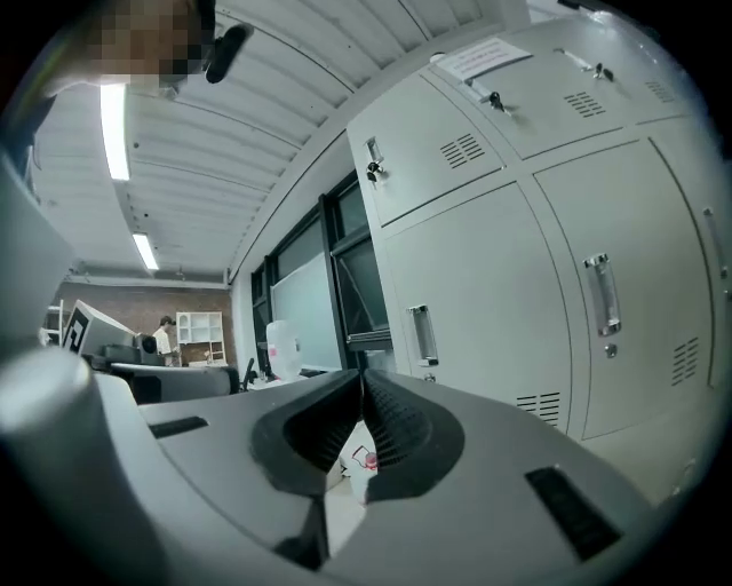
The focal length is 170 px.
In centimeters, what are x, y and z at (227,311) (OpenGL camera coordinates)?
(-328.9, -59.9, -357.2)

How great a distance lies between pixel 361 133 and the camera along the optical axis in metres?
0.410

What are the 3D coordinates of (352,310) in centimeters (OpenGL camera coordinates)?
(-8.2, -21.1, -154.4)

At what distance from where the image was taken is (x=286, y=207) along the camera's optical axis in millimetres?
1900

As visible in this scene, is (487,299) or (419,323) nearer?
(487,299)

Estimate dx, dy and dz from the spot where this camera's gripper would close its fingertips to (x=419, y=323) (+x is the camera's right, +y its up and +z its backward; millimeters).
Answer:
(108, -11, -187)

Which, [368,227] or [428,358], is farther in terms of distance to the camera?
[368,227]

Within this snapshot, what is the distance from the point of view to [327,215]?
5.657 ft

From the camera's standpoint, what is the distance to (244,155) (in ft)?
4.147

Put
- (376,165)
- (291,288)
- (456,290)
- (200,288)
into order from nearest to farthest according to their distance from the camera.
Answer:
(456,290), (376,165), (291,288), (200,288)

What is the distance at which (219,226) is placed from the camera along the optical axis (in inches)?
84.11

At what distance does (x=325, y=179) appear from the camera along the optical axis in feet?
5.170

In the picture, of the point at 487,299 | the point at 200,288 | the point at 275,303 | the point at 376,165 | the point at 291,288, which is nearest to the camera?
the point at 487,299

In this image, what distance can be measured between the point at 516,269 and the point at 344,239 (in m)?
1.432

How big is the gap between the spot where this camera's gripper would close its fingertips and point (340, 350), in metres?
1.418

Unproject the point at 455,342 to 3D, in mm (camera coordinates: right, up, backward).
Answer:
(150, -89, -249)

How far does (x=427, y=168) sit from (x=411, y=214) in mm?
101

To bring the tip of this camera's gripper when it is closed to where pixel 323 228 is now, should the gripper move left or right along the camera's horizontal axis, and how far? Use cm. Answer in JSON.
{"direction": "left", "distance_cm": 39.1}

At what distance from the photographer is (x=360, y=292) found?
5.046ft

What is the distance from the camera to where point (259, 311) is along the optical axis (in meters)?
3.260

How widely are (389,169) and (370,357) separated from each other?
1504 millimetres

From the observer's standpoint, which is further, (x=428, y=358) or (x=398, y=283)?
(x=398, y=283)

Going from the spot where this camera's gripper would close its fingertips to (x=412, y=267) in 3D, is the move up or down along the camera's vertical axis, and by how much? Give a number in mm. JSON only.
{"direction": "up", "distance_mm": 90}

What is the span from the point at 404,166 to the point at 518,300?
1.091 ft

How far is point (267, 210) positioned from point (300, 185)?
72.4 centimetres

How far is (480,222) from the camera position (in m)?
0.230

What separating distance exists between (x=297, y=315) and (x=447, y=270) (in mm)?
2181
